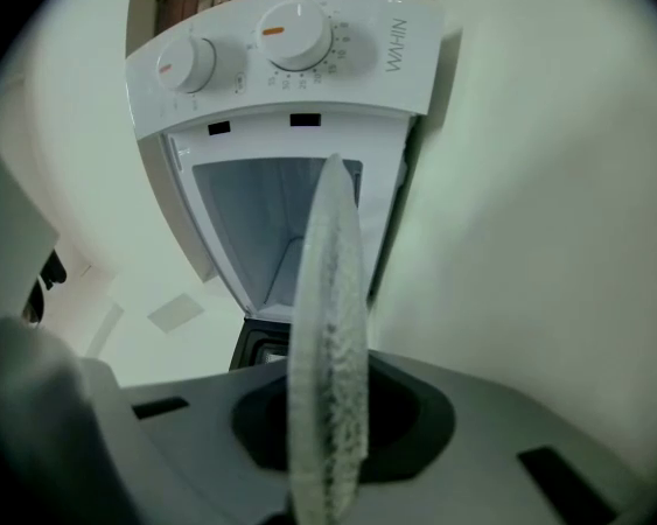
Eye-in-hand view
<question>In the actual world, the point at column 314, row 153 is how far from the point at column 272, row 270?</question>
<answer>~12.1 inches.</answer>
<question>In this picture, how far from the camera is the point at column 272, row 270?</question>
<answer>~15.7 inches.</answer>
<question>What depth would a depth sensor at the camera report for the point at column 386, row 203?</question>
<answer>~6.1 inches.</answer>
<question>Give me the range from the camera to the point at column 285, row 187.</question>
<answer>~15.9 inches.</answer>
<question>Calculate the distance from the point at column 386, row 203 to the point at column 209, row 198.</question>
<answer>~7.9 inches.</answer>
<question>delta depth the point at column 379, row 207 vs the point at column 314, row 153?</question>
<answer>~1.0 inches.</answer>
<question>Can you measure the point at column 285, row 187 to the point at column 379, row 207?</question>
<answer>~12.5 inches.</answer>
